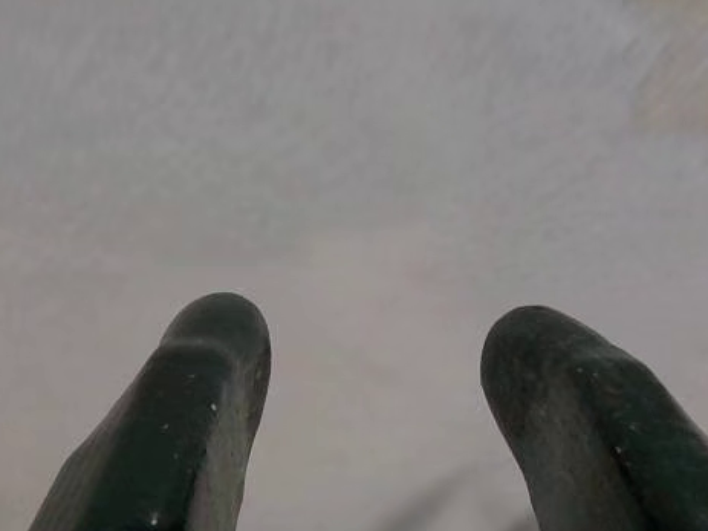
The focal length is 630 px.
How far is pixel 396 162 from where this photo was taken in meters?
0.145

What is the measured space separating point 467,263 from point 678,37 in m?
0.072

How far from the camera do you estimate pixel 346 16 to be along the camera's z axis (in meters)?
0.121

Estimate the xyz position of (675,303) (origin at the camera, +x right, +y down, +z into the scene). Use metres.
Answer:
(0.101, 0.012, 0.197)

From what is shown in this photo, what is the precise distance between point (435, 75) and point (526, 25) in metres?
0.021

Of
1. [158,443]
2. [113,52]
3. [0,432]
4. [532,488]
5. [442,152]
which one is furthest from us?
[0,432]

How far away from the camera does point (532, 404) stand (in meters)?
0.089

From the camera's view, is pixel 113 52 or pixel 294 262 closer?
pixel 113 52

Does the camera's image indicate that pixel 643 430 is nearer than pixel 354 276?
Yes

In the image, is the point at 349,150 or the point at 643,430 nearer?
the point at 643,430

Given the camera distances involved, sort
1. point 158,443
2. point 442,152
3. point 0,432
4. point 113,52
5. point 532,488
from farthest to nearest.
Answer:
point 0,432, point 442,152, point 113,52, point 532,488, point 158,443

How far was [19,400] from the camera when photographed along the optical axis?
0.571 ft

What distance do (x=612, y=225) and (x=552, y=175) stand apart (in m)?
0.028

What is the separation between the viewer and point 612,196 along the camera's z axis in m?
0.164

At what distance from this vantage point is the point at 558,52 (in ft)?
0.440

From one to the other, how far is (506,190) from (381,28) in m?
0.054

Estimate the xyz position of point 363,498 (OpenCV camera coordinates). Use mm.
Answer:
(4, 92, 243)

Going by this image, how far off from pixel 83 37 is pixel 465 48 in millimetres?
75

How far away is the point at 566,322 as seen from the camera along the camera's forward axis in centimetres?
9.3

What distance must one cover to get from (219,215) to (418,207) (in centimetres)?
4.9

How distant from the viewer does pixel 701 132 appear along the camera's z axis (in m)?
0.155

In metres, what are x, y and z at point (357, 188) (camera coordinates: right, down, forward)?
(0.001, -0.018, 0.148)

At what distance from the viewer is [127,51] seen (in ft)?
0.386
